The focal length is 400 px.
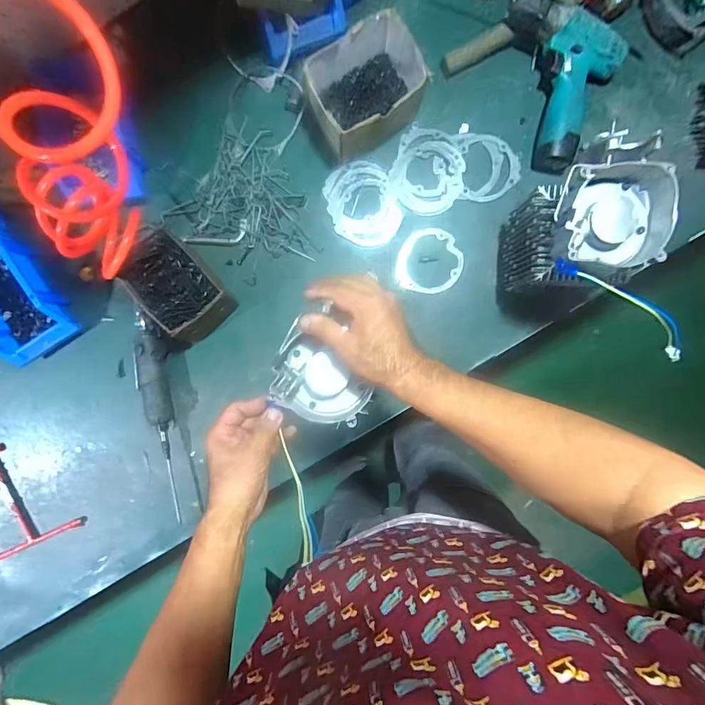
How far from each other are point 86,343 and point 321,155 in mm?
489

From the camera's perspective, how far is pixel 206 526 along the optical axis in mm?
395

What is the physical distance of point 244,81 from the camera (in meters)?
0.635

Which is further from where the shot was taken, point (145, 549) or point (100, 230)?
point (145, 549)

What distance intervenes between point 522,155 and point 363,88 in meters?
0.262

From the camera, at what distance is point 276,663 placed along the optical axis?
29.0cm

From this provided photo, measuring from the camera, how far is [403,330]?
42.1 centimetres

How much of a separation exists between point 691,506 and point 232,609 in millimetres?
379

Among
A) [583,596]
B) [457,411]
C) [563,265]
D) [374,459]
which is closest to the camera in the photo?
[583,596]

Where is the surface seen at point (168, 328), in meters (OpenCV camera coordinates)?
(-0.262, -0.033, 0.566)

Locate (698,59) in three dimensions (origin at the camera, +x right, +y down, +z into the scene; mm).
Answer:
(516, -435, 649)

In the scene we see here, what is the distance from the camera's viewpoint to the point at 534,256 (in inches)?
20.59

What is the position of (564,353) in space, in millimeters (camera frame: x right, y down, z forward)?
(793, 11, 1550)

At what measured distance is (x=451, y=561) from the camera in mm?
299

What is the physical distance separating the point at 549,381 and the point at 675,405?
42.3cm

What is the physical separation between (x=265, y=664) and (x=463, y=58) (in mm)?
778

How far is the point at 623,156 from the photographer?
464mm

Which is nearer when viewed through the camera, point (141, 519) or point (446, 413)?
point (446, 413)

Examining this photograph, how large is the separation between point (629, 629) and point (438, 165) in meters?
0.614

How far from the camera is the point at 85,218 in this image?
0.501 meters

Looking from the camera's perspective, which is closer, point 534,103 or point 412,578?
point 412,578

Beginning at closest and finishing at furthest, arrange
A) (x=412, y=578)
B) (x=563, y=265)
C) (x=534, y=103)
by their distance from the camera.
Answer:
(x=412, y=578) < (x=563, y=265) < (x=534, y=103)

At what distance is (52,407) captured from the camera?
650mm
